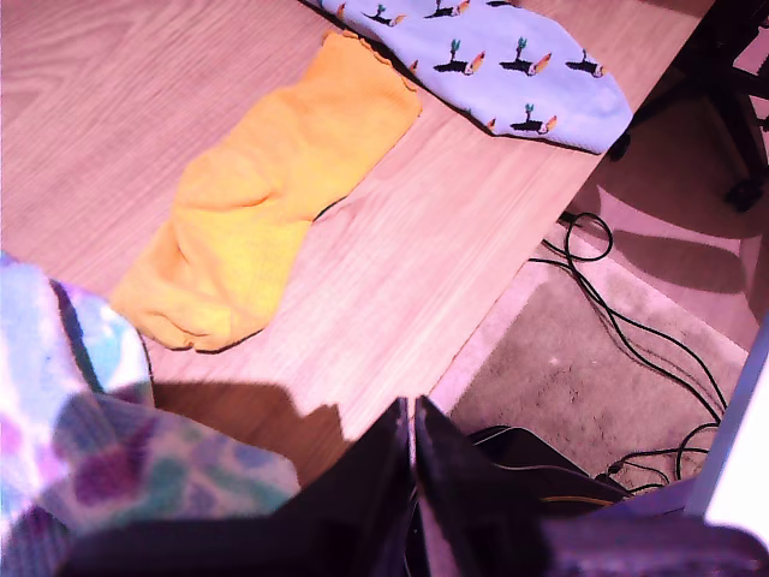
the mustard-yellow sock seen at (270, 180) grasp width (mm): 67
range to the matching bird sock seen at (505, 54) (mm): 349
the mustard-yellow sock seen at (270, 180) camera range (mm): 291
